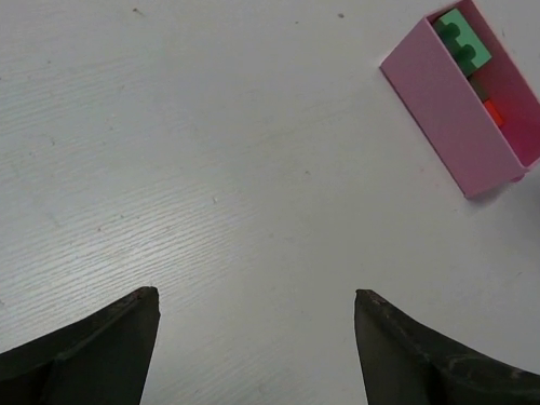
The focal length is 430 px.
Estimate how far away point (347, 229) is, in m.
0.38
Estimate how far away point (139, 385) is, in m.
0.13
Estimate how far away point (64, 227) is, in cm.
30.0
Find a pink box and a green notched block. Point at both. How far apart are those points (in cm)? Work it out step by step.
Pink box: at (485, 157), depth ≈ 39.4 cm
Green notched block: at (461, 40), depth ≈ 39.4 cm
Gap across the image ≈ 11.2 cm
Depth gap = 39.4 − 39.4 = 0.0 cm
Straight-line distance = √(gap across the image² + depth gap²) = √(11.2² + 0.0²) = 11.2 cm
